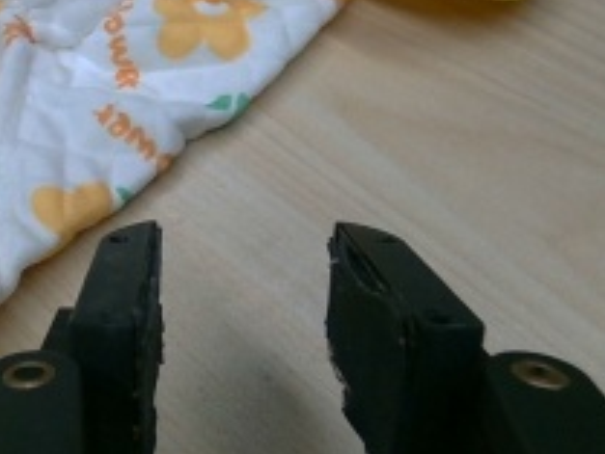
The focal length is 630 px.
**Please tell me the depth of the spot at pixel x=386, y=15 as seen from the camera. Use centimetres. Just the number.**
18.1

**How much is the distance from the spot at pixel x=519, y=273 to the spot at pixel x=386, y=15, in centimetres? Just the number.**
8.1

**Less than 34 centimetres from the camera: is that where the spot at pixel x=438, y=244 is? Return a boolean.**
True

